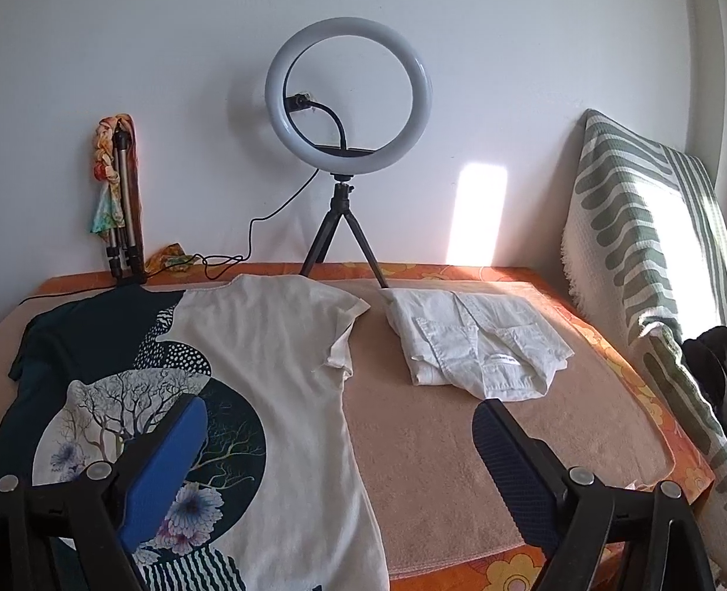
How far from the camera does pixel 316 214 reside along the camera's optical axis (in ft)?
2.32

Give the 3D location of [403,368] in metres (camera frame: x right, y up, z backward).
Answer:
(0.053, -0.097, -0.473)

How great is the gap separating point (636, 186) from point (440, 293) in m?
0.52

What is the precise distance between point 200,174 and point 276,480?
22.33 inches

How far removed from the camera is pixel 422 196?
722 mm

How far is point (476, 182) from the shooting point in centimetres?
72.3

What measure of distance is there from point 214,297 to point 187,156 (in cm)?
28.4

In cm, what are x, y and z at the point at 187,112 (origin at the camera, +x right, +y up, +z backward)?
(-32.2, 34.3, -55.4)

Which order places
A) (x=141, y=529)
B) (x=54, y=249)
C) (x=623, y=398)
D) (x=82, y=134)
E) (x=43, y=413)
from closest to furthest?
(x=141, y=529) → (x=43, y=413) → (x=623, y=398) → (x=82, y=134) → (x=54, y=249)

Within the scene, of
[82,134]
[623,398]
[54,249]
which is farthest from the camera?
[54,249]

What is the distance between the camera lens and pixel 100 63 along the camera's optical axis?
0.45 meters

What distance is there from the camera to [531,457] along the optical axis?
0.08 metres

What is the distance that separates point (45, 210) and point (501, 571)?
1012 mm

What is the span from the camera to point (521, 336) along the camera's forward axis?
19.65 inches

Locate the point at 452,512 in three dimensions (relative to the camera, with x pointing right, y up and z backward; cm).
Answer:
(8.7, -20.5, -29.2)

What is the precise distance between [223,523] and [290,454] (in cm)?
10.2

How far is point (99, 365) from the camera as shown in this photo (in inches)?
15.67

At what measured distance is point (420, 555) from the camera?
253 mm

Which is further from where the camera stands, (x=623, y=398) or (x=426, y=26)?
(x=426, y=26)

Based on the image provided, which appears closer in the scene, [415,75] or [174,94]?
[415,75]

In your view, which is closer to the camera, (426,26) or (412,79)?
(412,79)

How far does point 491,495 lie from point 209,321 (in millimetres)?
452

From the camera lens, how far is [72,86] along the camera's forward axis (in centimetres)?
45.5
